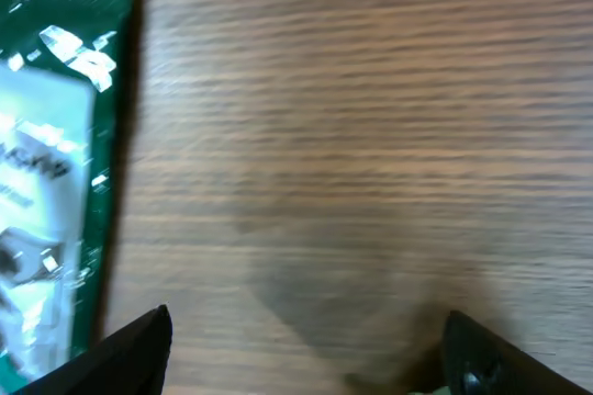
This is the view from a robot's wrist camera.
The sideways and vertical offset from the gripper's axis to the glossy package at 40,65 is 7.8 centimetres to the left and 6.3 centimetres up.
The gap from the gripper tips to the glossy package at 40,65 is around 10.8 centimetres.
